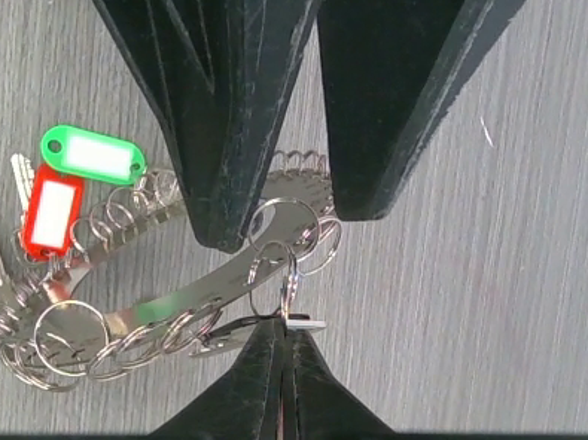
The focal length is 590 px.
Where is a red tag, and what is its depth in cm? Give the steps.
Position in the image: (57, 192)
Opposite edges: (42, 259), (61, 175)
Size in pixels = sqrt((61 - 42)^2 + (259 - 175)^2) = 86 px
Physical size ≈ 4.0 cm
Depth = focal length * physical size / size in pixels = 590 * 4.0 / 86 = 27.4 cm
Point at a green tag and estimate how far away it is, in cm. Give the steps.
Position in the image: (76, 152)
Opposite edges: (42, 143), (145, 169)
Size in pixels = sqrt((145 - 42)^2 + (169 - 143)^2) = 106 px
Physical size ≈ 4.8 cm
Depth = focal length * physical size / size in pixels = 590 * 4.8 / 106 = 26.7 cm
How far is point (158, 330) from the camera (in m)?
0.17
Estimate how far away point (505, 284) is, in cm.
44.2
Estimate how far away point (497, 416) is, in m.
0.46
